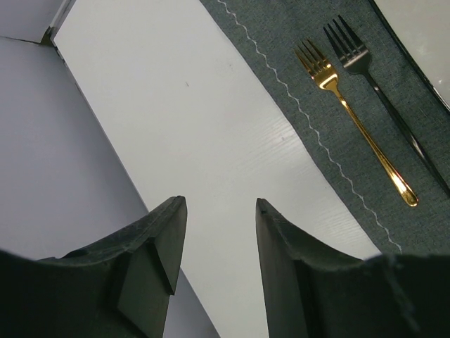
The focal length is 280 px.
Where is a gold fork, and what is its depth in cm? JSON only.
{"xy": [324, 74], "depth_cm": 30.2}
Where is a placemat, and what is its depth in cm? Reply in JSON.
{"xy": [264, 28], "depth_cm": 32.3}
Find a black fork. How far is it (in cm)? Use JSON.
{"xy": [352, 52], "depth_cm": 28.3}
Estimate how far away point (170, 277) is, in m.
0.111
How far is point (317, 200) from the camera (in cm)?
33.9
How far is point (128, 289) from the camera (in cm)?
6.7
